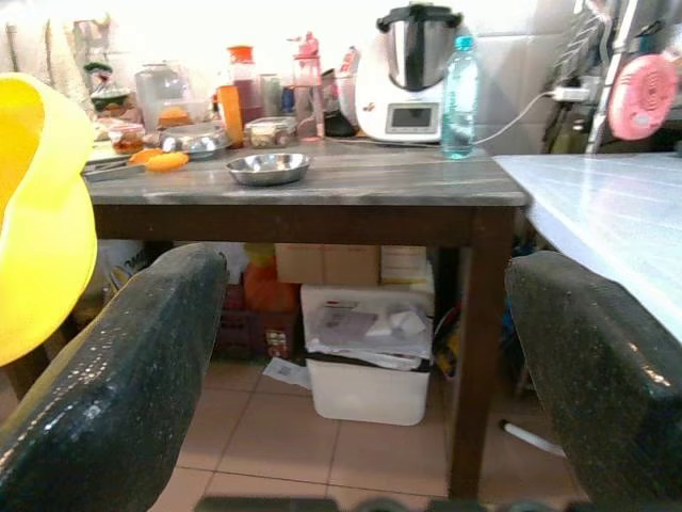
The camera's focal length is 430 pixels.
**What's the range from the camera to pixel <106, 106>?
(A) 214.2 cm
(B) 74.9 cm
(C) 362.2 cm
(D) 126.7 cm**
(D)

**Distance, pixel <614, 442> to pixel <106, 106>?
(A) 104.9 cm
(B) 147.6 cm**
(B)

**Distance of pixel <637, 21> from camera < 200 cm?
(A) Yes
(B) No**
(A)

**farther from camera: pixel <614, 442> or pixel <623, 250>?
(A) pixel <614, 442>
(B) pixel <623, 250>**
(B)

**For the log: distance between pixel <287, 164> and pixel <398, 91>?
(A) 67.0 cm
(B) 39.6 cm**
(B)

**How far is pixel <398, 91> from where the picture was taken?
(A) 52.1 cm
(B) 104.7 cm**
(B)

